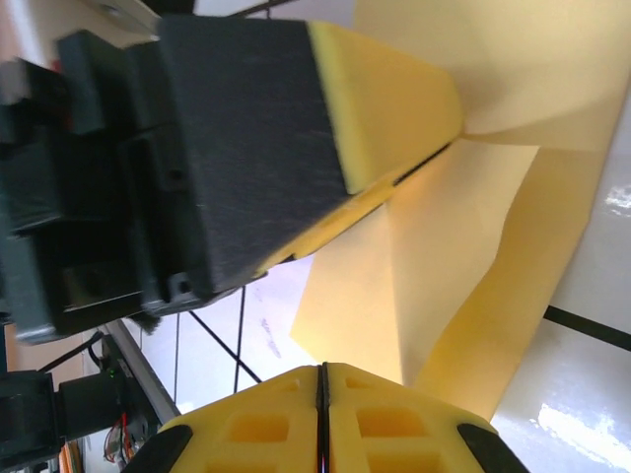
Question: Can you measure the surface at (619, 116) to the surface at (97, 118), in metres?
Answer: Estimated: 0.118 metres.

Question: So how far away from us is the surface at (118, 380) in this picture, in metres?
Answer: Its depth is about 0.439 metres.

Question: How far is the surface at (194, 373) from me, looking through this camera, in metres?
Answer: It's 0.299 metres away.

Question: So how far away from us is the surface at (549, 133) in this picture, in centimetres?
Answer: Depth: 10.0 centimetres.

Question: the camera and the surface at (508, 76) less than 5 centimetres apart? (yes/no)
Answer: no

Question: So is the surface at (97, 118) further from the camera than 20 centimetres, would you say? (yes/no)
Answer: no

